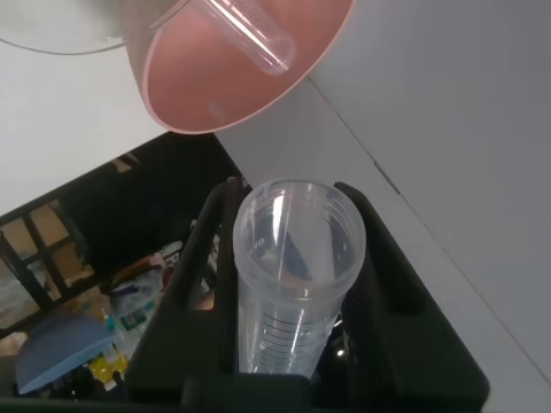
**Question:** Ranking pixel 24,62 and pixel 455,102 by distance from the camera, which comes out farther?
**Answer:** Pixel 455,102.

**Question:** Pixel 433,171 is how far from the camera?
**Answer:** Around 14.2 inches.

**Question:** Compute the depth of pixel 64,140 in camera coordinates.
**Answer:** Around 11.7 inches.

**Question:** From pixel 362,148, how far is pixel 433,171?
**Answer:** Around 3.6 inches.

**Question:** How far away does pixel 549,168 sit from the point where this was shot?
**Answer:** Around 11.4 inches.

